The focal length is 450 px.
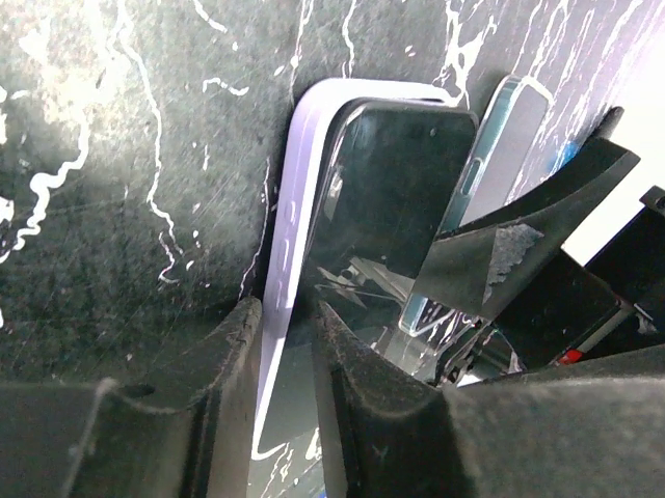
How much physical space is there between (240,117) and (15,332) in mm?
69

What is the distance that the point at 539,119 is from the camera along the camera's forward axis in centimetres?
27.1

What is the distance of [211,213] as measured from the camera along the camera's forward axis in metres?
0.115

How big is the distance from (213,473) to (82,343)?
59mm

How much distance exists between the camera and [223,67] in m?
0.098

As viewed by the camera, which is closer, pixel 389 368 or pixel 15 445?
pixel 15 445

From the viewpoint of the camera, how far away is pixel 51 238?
0.084m

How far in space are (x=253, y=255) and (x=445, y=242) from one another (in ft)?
0.330

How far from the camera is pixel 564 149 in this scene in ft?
1.366

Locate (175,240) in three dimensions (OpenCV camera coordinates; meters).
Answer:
(-0.039, -0.002, 0.109)

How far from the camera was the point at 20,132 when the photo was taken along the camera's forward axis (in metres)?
0.071

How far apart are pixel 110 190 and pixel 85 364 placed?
46 millimetres

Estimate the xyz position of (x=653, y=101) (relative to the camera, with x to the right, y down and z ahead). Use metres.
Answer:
(0.388, -0.180, 0.581)

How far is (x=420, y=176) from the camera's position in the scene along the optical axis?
6.25 inches

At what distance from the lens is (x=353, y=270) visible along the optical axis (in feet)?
0.526

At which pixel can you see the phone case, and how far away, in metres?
(287, 218), 0.133 metres

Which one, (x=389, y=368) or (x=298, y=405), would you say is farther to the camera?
(x=298, y=405)
